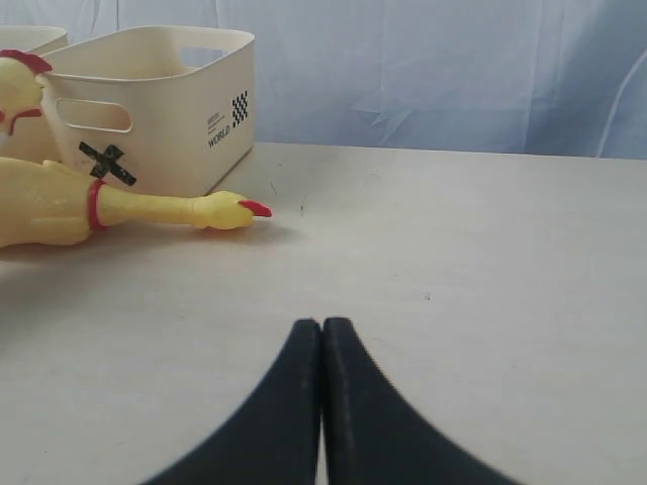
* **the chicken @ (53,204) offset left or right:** 24 centimetres to the left
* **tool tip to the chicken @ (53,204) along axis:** 33 centimetres
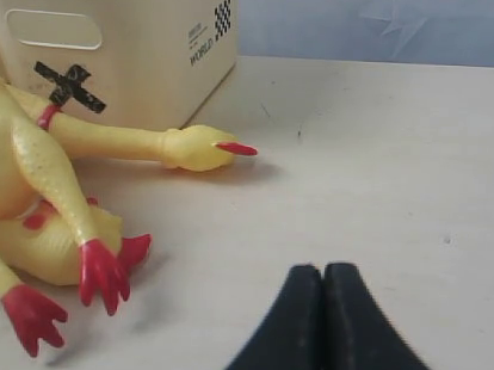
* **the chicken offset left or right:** 19 centimetres to the left
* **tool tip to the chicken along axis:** 24 centimetres
